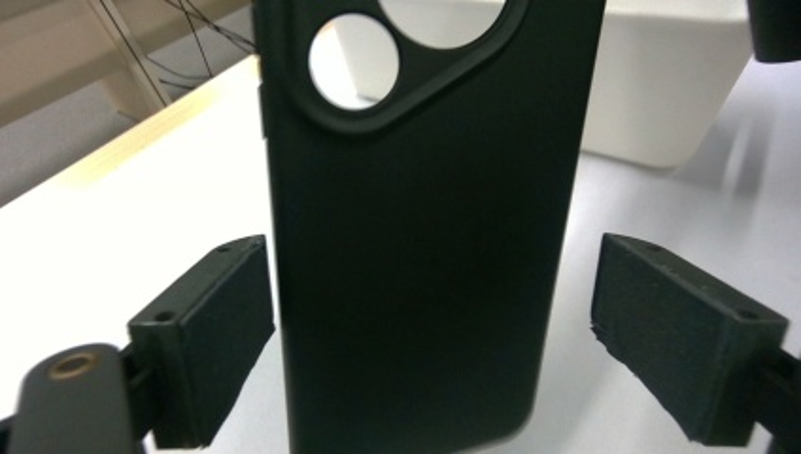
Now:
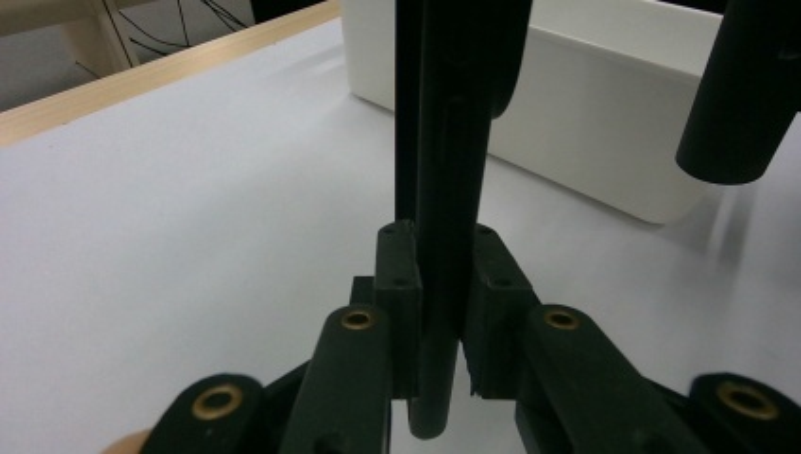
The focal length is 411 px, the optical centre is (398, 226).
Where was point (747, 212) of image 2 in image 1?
[765, 138]
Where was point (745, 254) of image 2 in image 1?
[765, 183]
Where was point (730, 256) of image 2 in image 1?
[748, 187]
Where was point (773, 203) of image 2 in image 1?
[797, 126]
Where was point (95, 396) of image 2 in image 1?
hidden
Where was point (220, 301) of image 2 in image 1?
hidden
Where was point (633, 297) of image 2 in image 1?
hidden
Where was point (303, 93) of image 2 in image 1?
hidden
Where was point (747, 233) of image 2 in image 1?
[766, 162]
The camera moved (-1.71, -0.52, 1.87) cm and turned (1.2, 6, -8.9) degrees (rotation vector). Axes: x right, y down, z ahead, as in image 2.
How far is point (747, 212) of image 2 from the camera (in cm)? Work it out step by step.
Same point in image 1: (765, 138)
Lens distortion: small
Without the rotation = (765, 138) rotated by (-1.2, -6, 8.9) degrees = (701, 203)
Parallax in x = 701 − 747 = -46 px
Pixels from centre = 701 − 398 = 303 px
Depth = (focal length × move right − pixels from centre × move ahead) / parallax = (411 × (-1.71) − 303 × 1.87) / (-46) = (-702.81 − 566.61) / (-46) = -1269.42 / (-46) = 27.6 cm
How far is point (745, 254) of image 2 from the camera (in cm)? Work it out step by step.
Same point in image 1: (765, 183)
Lens distortion: small
Without the rotation = (765, 183) rotated by (-1.2, -6, 8.9) degrees = (695, 244)
Parallax in x = 695 − 745 = -50 px
Pixels from centre = 695 − 398 = 297 px
Depth = (focal length × move right − pixels from centre × move ahead) / parallax = (411 × (-1.71) − 297 × 1.87) / (-50) = (-702.81 − 555.39) / (-50) = -1258.2 / (-50) = 25.2 cm
